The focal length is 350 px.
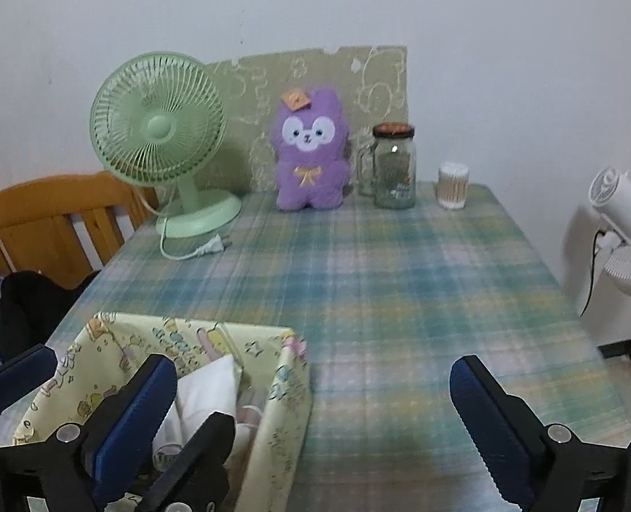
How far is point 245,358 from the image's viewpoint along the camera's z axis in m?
0.265

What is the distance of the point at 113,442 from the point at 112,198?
2.591 ft

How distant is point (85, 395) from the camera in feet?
0.798

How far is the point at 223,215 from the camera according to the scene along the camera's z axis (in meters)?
0.624

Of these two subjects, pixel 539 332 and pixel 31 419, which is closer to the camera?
pixel 31 419

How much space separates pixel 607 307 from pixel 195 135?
1250 mm

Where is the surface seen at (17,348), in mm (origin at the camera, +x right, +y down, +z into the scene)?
(-725, 222, 607)

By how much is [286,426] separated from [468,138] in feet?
2.072

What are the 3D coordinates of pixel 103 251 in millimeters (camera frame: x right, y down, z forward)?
(-555, -15, 804)

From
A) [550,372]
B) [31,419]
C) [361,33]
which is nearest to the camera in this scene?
[31,419]

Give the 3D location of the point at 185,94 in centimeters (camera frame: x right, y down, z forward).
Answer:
(-18.9, -23.6, 45.0)

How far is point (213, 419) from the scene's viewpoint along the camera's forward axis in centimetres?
10.4

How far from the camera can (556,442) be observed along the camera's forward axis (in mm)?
61

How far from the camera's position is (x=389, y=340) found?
35.6cm

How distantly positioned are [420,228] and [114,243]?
28.16 inches

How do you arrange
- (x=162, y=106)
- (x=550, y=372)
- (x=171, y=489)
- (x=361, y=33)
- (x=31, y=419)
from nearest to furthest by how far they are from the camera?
(x=171, y=489) < (x=31, y=419) < (x=550, y=372) < (x=162, y=106) < (x=361, y=33)

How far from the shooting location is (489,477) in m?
0.213

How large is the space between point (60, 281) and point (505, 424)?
1155mm

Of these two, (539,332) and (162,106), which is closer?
(539,332)

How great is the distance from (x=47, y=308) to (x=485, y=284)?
96.7 cm

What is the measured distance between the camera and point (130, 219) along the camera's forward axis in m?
0.736

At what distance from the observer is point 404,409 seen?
28.4 centimetres

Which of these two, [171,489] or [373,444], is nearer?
[171,489]
